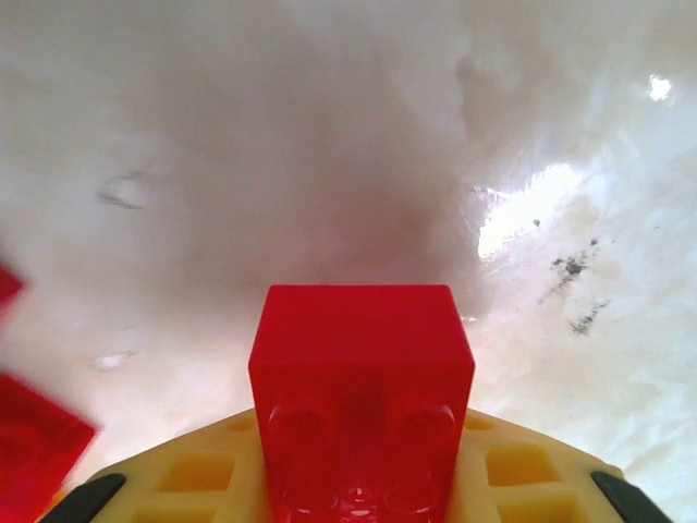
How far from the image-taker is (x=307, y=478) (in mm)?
68

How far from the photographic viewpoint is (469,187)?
9.1 centimetres

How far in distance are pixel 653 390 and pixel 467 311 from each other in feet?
0.192

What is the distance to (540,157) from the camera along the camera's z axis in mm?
87

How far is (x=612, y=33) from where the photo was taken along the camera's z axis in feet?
0.251

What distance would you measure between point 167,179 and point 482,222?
0.229 ft

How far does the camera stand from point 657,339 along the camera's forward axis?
0.350 feet

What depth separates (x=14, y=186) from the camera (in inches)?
3.75

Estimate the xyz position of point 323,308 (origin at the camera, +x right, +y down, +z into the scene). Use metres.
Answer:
(-0.004, 0.007, 0.071)

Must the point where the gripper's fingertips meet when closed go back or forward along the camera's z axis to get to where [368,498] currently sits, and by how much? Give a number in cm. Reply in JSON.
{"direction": "back", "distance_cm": 2.2}

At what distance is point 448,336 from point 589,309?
58 mm

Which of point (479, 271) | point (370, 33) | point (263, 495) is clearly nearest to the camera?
point (263, 495)

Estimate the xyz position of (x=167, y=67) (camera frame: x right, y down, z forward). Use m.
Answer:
(-0.035, -0.039, 0.082)

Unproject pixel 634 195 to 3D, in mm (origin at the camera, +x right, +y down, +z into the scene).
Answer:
(61, -15, 90)

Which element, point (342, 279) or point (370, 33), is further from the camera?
point (342, 279)

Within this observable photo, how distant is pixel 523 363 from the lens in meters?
0.112

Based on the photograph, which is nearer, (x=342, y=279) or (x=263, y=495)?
(x=263, y=495)

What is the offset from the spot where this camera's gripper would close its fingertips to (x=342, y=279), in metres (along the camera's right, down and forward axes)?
(-0.002, -0.032, 0.009)

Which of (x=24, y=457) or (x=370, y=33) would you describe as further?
(x=24, y=457)

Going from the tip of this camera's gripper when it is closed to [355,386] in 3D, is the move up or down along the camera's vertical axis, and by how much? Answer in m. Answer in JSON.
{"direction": "up", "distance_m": 0.018}

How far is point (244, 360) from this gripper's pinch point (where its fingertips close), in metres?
0.038

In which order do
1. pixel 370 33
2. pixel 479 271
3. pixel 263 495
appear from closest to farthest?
pixel 263 495, pixel 370 33, pixel 479 271

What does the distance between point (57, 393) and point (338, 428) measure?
0.342 ft

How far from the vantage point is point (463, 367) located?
0.198 feet

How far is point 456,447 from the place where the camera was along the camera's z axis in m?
0.068

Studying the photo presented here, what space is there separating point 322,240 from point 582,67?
0.202 ft

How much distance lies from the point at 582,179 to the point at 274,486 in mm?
82
